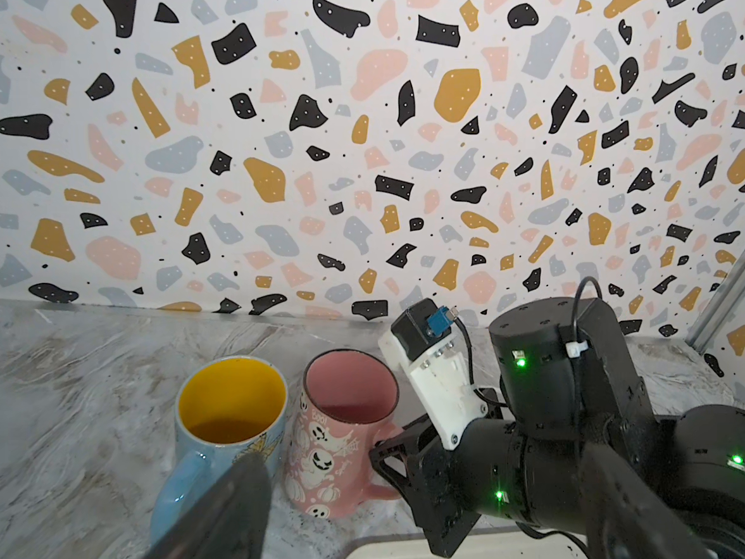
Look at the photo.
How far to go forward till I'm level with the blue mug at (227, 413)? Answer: around 219 millimeters
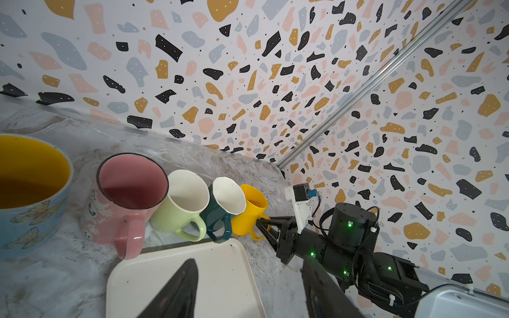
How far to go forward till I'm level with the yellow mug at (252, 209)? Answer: around 259 millimeters
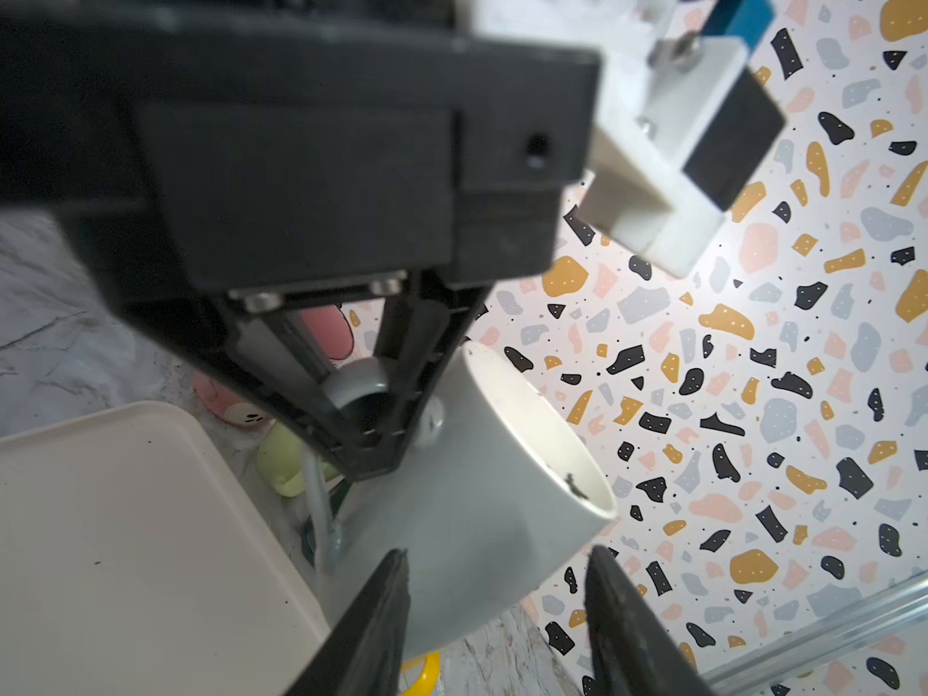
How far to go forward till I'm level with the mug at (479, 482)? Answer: around 26 millimeters
